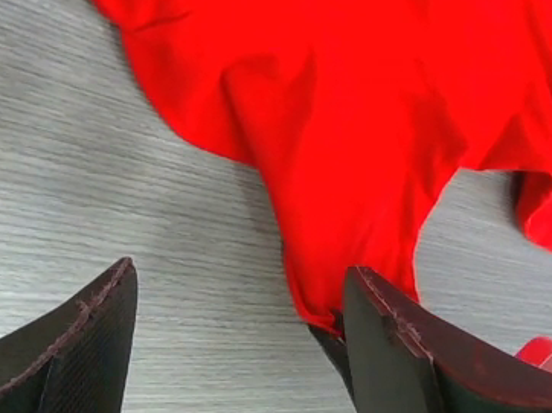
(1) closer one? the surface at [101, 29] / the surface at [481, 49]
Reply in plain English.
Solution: That would be the surface at [101, 29].
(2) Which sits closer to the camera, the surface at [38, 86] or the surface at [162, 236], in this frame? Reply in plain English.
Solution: The closer one is the surface at [38, 86].
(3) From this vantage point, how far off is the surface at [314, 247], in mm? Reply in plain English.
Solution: Roughly 275 mm from the viewpoint.
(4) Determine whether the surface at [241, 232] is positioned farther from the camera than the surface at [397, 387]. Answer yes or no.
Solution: yes
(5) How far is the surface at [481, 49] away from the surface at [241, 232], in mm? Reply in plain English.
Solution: Somewhere around 165 mm.
